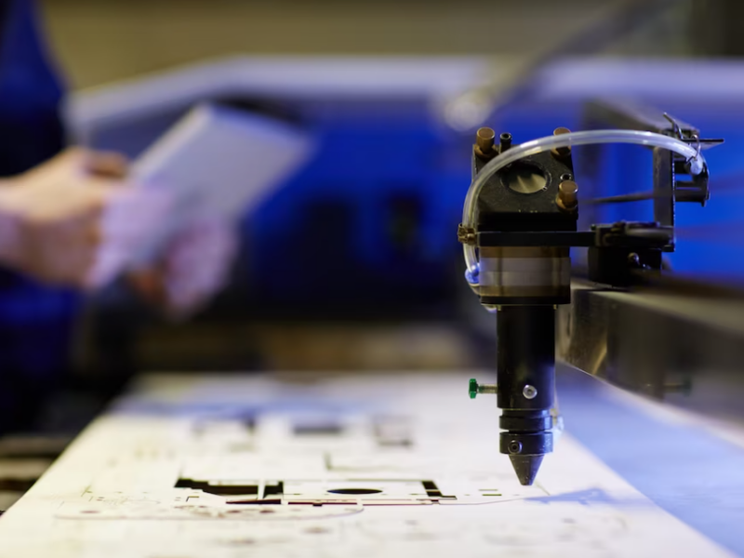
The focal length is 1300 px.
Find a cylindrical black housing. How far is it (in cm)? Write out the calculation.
Location: (525, 356)
Edges: (525, 306), (525, 409)
Size in pixels = 409 - 306 = 103 px
True size ≈ 4.7 cm
Distance from the camera = focal length * true size / size in pixels = 1300 * 4.7 / 103 = 59.3 cm
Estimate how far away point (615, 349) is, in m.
0.615
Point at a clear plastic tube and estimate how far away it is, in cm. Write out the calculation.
Location: (566, 141)
Edges: (466, 199), (697, 147)
Size in pixels = sqrt((697 - 466)^2 + (199 - 147)^2) = 237 px
True size ≈ 10.0 cm
Distance from the camera = focal length * true size / size in pixels = 1300 * 10.0 / 237 = 54.9 cm
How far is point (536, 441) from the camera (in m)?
0.588
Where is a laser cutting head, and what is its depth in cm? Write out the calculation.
Location: (524, 287)
Edges: (508, 134), (524, 483)
Size in pixels = sqrt((524 - 508)^2 + (483 - 134)^2) = 349 px
True size ≈ 15.6 cm
Distance from the camera = focal length * true size / size in pixels = 1300 * 15.6 / 349 = 58.1 cm
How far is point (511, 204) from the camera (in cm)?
56.2
